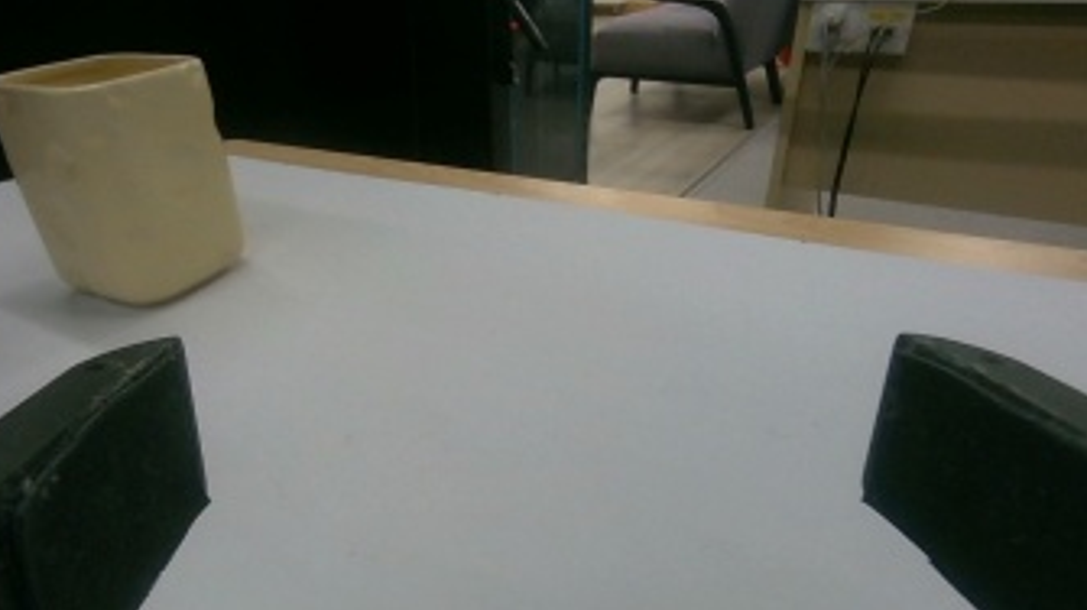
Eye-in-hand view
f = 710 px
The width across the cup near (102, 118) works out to 3.9 inches.
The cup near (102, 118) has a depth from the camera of 12.4 inches.
